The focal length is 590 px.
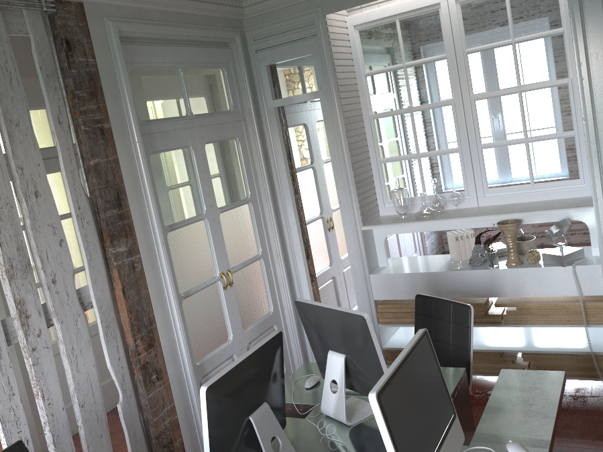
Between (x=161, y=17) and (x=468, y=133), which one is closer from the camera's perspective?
(x=161, y=17)

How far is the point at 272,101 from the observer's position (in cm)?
424

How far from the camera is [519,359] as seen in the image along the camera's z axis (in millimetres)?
3916

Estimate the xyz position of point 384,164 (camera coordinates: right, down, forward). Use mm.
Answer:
(610, -450, 4325)

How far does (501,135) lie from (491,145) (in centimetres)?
9

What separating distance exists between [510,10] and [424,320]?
202 cm

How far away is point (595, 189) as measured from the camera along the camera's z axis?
3.36 m

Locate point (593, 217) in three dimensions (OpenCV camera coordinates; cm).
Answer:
(178, -5, 358)

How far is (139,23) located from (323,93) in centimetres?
130

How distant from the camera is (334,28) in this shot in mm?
3996

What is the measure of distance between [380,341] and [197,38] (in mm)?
2424

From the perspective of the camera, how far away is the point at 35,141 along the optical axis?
2.76m

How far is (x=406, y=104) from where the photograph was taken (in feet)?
13.6

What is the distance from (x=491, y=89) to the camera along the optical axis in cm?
384

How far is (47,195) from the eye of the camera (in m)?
2.80

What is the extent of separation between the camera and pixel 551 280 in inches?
142

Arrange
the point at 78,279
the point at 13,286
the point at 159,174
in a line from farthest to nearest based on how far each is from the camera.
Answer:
the point at 78,279 > the point at 159,174 > the point at 13,286

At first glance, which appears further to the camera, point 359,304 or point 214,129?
point 359,304

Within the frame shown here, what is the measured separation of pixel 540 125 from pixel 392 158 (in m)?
1.03

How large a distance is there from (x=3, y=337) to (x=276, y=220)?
2.14 meters

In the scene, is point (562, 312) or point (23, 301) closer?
point (23, 301)

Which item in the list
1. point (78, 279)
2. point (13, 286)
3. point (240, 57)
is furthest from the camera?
point (78, 279)

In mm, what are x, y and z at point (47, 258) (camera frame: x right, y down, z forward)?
(-1168, 148, 2779)
